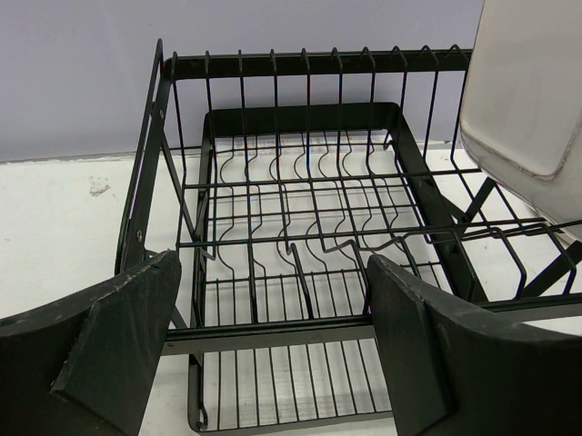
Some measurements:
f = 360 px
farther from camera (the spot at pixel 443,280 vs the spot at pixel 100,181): The spot at pixel 100,181
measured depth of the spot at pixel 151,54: 17.1 in
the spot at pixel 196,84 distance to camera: 18.9 in
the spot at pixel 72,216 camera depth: 17.9 in
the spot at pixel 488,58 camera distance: 8.5 in
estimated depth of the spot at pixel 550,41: 6.9 in
